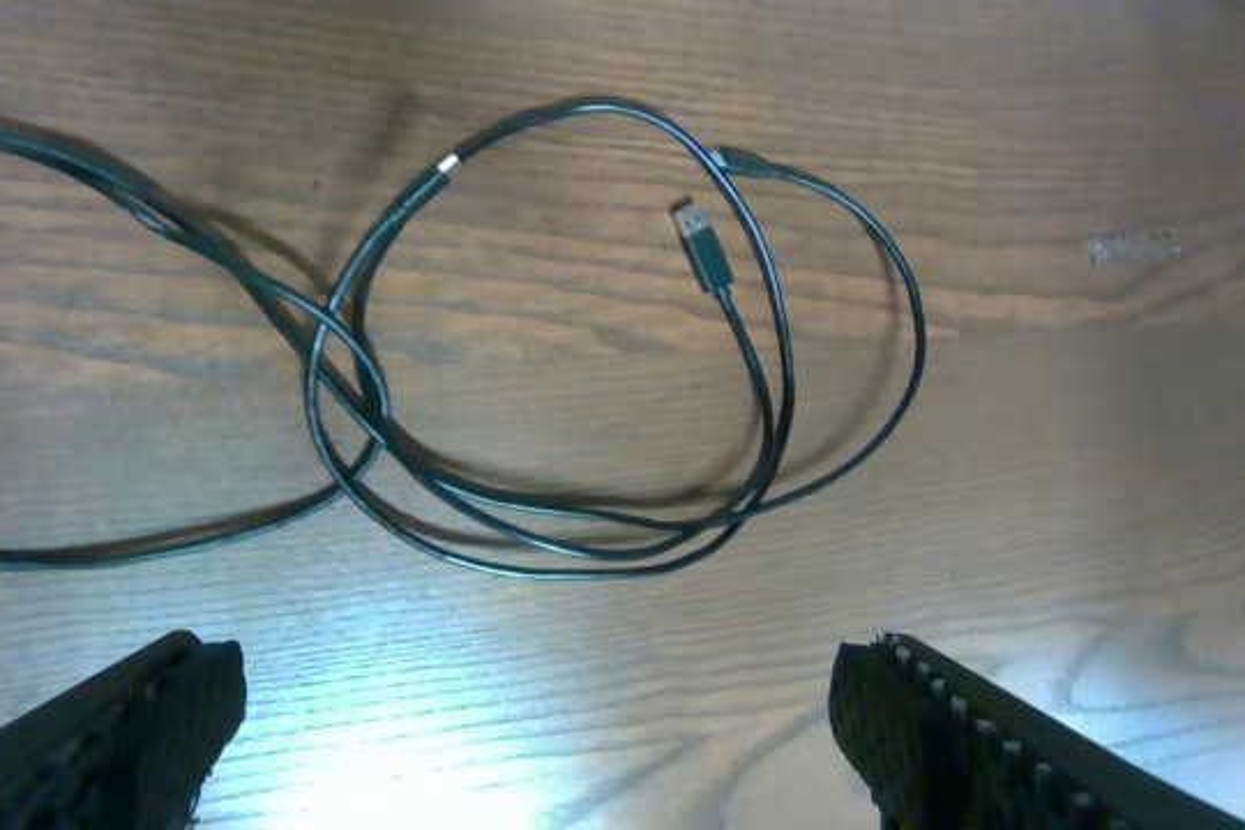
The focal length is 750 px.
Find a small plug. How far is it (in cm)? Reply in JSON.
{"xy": [690, 220], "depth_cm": 33.4}
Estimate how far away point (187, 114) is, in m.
0.27
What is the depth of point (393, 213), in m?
0.29
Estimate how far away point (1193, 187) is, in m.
0.45
